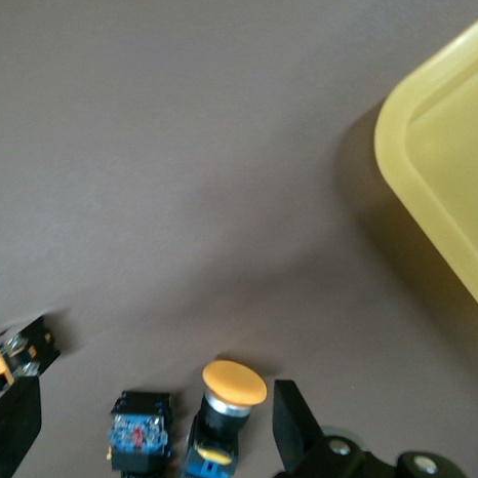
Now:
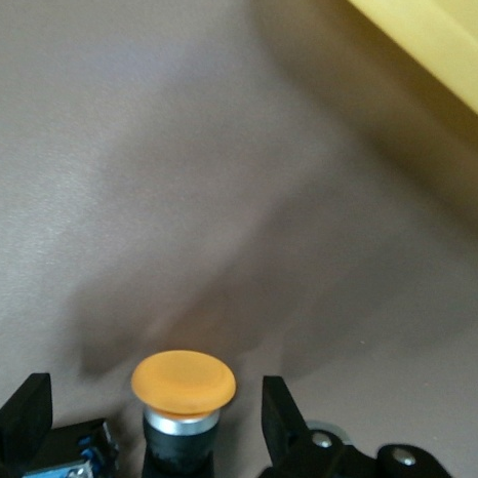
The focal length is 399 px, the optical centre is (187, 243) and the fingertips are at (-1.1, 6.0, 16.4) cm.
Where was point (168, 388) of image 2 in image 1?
[226, 384]
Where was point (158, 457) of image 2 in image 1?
[208, 425]
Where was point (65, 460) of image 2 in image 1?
[148, 411]
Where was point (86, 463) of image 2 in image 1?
[162, 416]
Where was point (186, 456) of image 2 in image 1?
[226, 428]
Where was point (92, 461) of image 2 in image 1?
[164, 417]
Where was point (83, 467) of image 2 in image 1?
[159, 418]
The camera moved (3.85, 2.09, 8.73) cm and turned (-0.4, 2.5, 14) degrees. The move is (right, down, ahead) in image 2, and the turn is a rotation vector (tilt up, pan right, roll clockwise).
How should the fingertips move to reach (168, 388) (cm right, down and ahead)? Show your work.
In image 1: (226, 384)
Lens distortion: small
With the camera's turn undone = (226, 384) rotated by (0.4, -2.5, -14) degrees = (241, 369)
Parallax in x = 241 - 168 = 73 px
Pixels from centre = 241 - 187 = 54 px
Depth = (focal length * move right - pixels from centre * move ahead) / parallax = (399 * 3.85 - 54 * 8.73) / 73 = (1536.15 - 471.42) / 73 = 1064.73 / 73 = 14.6 cm
Right of the camera = (x - centre x) * depth / focal length = (168 - 187) * 14.6 / 399 = -0.7 cm
Down from the camera = (y - centre y) * depth / focal length = (388 - 243) * 14.6 / 399 = 5.3 cm
Offset = (right, down, depth) - fingertips = (-0.7, 5.3, 14.6) - (-1.1, 6.0, 16.4) = (0.4, -0.7, -1.8) cm
Between the fingers? yes
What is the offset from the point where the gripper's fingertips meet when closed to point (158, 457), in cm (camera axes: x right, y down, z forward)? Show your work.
In image 1: (208, 425)
Lens distortion: small
With the camera's turn undone = (208, 425) rotated by (0.4, -2.5, -14) degrees = (233, 413)
Parallax in x = 233 - 158 = 75 px
Pixels from centre = 233 - 187 = 46 px
Depth = (focal length * move right - pixels from centre * move ahead) / parallax = (399 * 3.85 - 46 * 8.73) / 75 = (1536.15 - 401.58) / 75 = 1134.57 / 75 = 15.1 cm
Right of the camera = (x - centre x) * depth / focal length = (158 - 187) * 15.1 / 399 = -1.1 cm
Down from the camera = (y - centre y) * depth / focal length = (457 - 243) * 15.1 / 399 = 8.1 cm
Offset = (right, down, depth) - fingertips = (-1.1, 8.1, 15.1) - (-1.1, 6.0, 16.4) = (0.0, 2.1, -1.3) cm
Between the fingers? no
